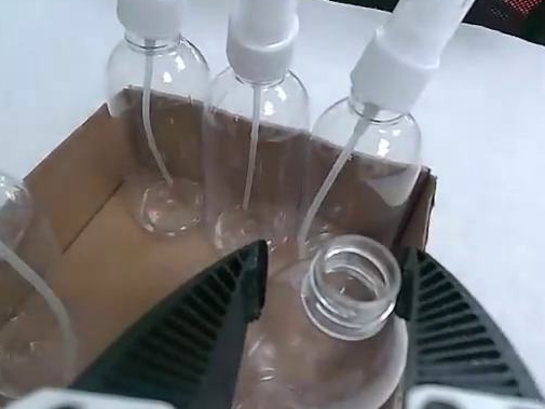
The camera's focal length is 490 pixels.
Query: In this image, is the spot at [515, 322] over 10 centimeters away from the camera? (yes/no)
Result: Yes.
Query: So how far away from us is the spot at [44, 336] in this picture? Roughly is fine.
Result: 21 centimeters.
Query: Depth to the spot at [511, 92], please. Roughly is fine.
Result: 34 centimeters.
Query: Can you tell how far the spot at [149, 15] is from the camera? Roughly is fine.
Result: 15 centimeters.
